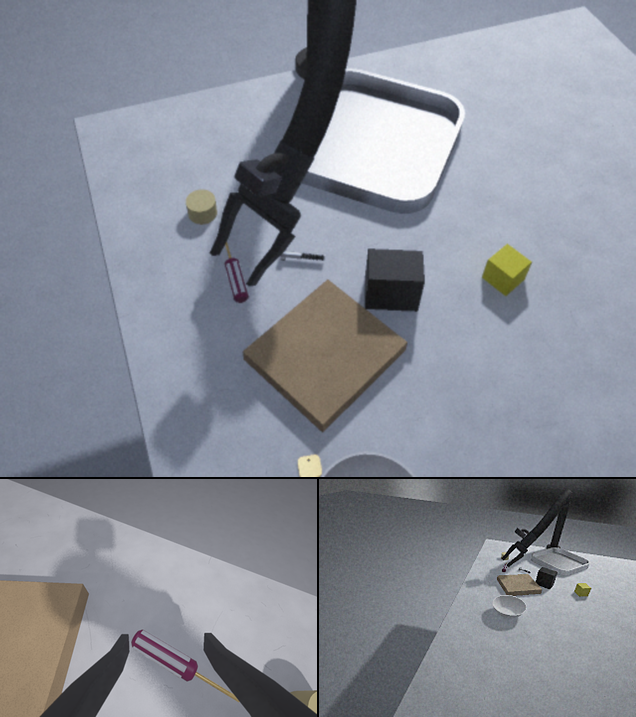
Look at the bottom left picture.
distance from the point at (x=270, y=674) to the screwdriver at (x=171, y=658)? about 4.4 in
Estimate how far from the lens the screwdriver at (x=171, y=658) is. about 6.2 in
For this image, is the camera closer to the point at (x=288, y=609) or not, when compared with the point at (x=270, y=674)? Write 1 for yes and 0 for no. 0
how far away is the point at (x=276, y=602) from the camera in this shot about 8.7 in
